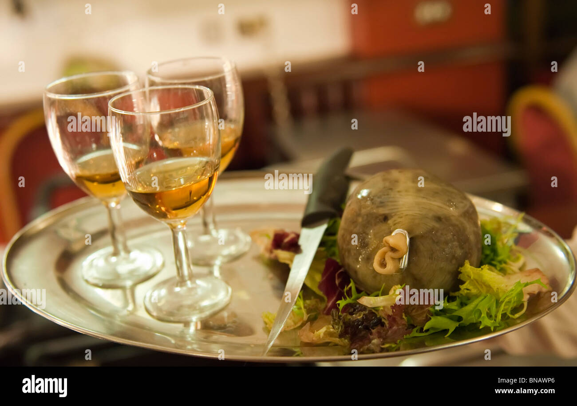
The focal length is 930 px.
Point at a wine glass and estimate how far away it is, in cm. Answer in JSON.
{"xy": [172, 182], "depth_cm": 57.9}
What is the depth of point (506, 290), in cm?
55.4
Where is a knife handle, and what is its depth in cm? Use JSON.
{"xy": [328, 188], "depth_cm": 66.0}
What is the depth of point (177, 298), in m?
0.610
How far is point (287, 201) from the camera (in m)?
0.745
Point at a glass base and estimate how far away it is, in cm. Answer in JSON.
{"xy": [187, 299], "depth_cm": 60.7}
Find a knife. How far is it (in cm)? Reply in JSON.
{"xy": [313, 229], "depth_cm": 63.3}
